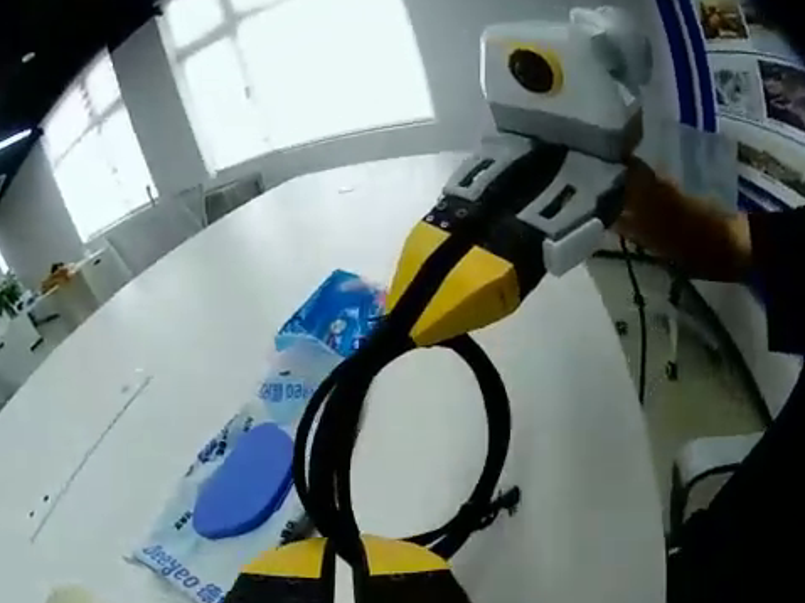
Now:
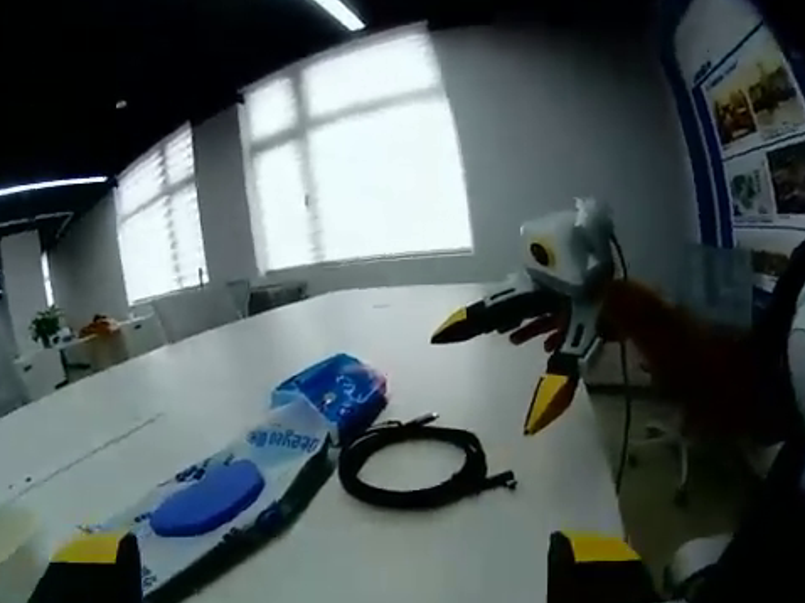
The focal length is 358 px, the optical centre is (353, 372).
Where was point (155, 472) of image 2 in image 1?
[177, 455]
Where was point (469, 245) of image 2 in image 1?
[429, 113]
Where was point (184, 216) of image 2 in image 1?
[119, 140]
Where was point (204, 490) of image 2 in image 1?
[237, 472]
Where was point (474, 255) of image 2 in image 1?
[435, 123]
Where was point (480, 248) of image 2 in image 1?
[442, 115]
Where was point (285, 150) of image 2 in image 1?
[215, 50]
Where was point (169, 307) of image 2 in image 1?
[123, 235]
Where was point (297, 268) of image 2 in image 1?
[248, 162]
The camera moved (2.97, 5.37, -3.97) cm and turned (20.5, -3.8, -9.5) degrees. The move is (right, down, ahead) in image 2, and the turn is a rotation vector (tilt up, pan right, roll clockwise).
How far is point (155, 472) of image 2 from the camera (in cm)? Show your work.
Same point in image 1: (177, 455)
Lens distortion: too large to triangulate
Depth ≈ 32.8 cm
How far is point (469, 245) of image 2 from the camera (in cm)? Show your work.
Same point in image 1: (429, 113)
Lens distortion: too large to triangulate
Depth ≈ 208.8 cm
